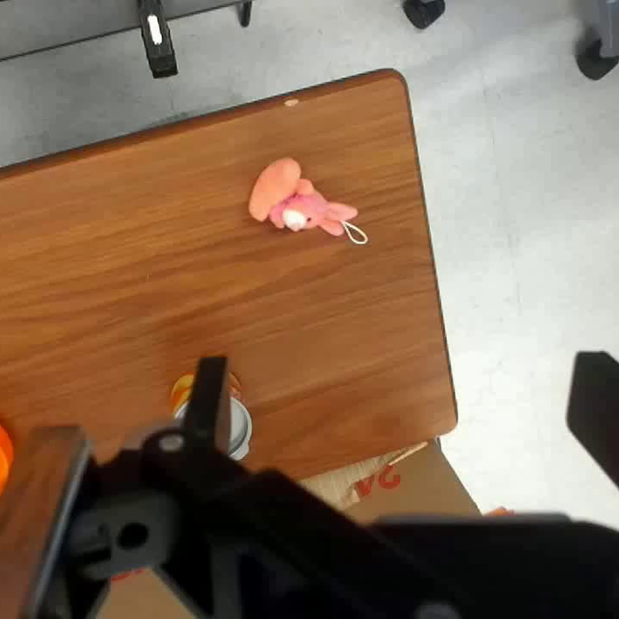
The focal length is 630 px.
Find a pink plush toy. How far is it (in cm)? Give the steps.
Pixel: (287, 200)
Edges: (256, 183), (353, 217)
Apparent size = sqrt((353 - 256)^2 + (217 - 183)^2) = 103 px
Real size ≈ 8.3 cm
Distance = focal length * real size / apparent size = 630 * 8.3 / 103 = 50.8 cm
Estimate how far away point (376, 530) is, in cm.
9.7
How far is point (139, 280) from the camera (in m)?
0.508
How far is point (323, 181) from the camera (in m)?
0.507
